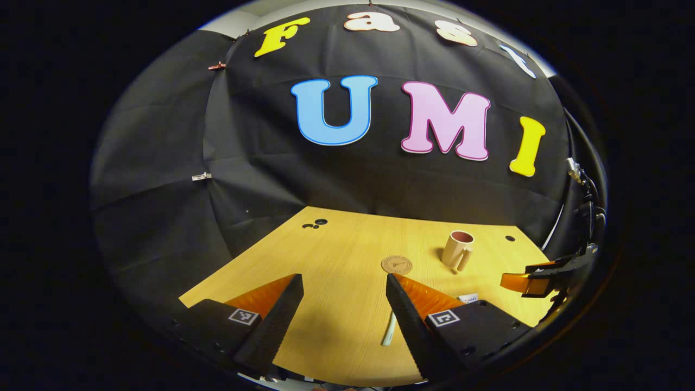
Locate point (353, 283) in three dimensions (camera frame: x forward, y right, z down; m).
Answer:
(0.367, 0.016, 0.224)

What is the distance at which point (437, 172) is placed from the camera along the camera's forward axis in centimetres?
58.5

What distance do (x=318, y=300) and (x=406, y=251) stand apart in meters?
0.31

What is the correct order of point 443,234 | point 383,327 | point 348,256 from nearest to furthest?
point 383,327 → point 348,256 → point 443,234

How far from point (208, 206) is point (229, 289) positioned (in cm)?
47.1

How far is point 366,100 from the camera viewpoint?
0.51 m

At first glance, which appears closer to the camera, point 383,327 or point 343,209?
point 383,327

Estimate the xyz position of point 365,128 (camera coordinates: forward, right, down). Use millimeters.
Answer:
(555, 67, -280)

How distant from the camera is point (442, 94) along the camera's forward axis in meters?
0.44

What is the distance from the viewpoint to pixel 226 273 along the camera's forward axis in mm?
335

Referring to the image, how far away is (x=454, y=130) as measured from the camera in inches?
19.21

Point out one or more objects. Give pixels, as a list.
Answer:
- toothbrush (389, 329)

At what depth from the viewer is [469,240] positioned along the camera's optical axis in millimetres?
388

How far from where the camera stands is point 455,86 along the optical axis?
409 millimetres

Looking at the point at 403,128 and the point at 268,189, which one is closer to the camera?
the point at 403,128

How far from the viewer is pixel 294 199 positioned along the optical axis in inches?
29.79

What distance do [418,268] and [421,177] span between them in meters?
0.38

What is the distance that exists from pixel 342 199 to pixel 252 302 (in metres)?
0.64
